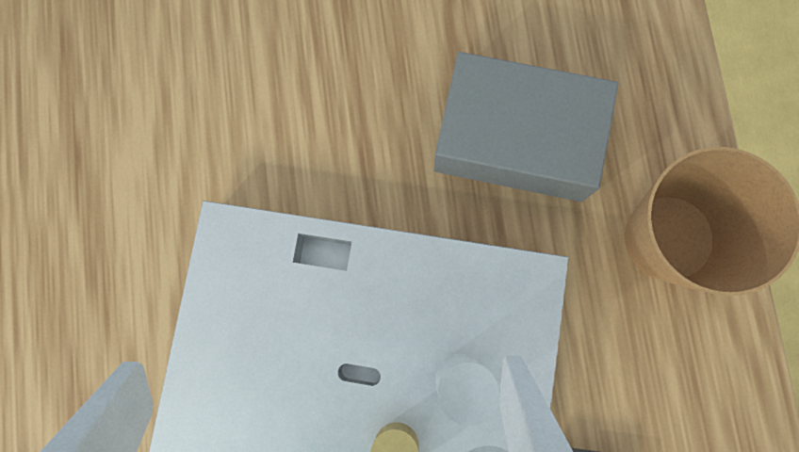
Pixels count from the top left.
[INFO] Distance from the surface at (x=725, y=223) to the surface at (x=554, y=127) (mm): 109
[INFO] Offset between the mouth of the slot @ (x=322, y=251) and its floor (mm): 18
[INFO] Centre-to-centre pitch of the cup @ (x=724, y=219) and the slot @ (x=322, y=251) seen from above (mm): 195
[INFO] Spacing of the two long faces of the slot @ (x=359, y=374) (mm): 9
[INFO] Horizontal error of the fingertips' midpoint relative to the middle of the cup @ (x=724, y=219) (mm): 175
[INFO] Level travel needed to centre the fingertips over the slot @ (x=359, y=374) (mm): 17
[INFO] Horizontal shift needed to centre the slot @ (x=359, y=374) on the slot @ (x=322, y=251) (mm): 68
